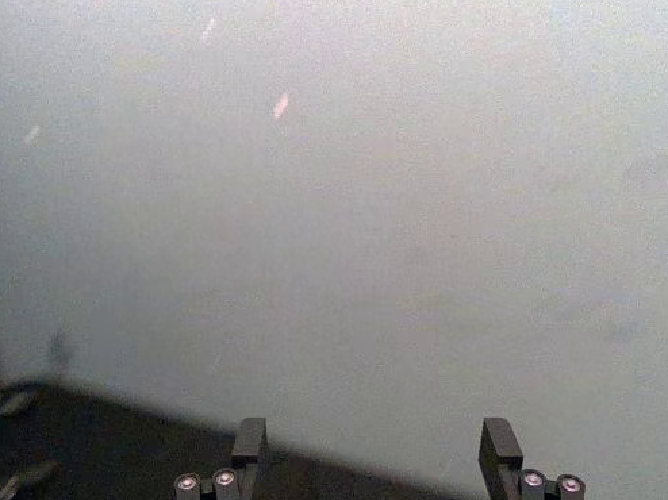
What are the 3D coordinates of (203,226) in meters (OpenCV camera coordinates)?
(-0.142, -0.026, 0.589)

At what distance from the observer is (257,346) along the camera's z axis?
58.2 cm

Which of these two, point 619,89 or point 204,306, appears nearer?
point 619,89

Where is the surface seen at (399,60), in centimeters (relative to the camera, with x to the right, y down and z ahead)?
(5.3, -15.2, 42.9)

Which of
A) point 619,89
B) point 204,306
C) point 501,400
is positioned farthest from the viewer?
point 204,306

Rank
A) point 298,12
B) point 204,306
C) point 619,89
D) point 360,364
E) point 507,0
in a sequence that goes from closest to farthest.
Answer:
1. point 619,89
2. point 507,0
3. point 298,12
4. point 360,364
5. point 204,306

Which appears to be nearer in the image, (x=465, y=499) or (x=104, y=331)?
(x=465, y=499)

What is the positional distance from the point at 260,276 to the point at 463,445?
0.259 m

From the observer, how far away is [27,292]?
2.723 ft

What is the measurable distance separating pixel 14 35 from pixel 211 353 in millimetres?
492

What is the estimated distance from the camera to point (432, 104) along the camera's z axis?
422 millimetres

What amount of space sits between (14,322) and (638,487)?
89.9 centimetres

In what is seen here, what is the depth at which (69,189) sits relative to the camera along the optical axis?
2.339 feet

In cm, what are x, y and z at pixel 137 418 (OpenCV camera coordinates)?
(-24.9, 21.4, 67.4)

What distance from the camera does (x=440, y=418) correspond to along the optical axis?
1.555 ft

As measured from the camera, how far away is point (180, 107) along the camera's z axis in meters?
0.571

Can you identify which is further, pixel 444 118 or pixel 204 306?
pixel 204 306

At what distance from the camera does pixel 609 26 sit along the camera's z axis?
345 mm

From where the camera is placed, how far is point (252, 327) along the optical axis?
1.903 feet

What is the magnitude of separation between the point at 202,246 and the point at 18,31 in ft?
1.294

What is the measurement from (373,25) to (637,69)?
0.200 meters

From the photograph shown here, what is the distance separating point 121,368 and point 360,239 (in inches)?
17.28

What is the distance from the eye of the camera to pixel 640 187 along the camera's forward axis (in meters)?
0.353
